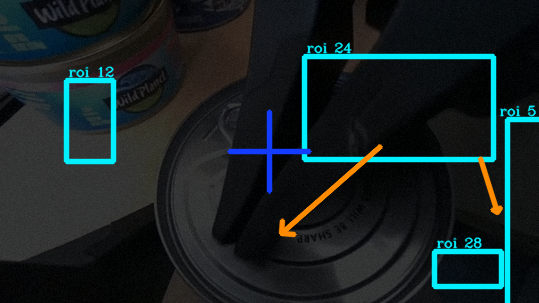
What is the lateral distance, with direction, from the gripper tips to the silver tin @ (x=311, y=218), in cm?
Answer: right by 0.1 centimetres
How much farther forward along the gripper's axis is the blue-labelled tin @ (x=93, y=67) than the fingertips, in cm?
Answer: 1.3 centimetres
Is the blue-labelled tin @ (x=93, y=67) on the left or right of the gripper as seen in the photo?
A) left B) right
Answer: A
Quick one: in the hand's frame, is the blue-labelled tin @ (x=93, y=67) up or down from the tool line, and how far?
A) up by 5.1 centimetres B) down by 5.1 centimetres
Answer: A
